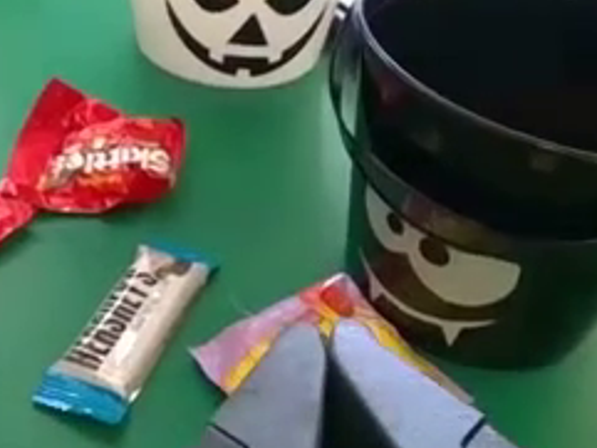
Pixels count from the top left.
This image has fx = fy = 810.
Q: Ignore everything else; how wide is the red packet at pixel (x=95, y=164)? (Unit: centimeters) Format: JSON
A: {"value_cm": 7.7}
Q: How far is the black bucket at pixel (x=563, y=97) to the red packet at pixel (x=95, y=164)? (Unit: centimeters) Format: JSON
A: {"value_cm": 21.0}
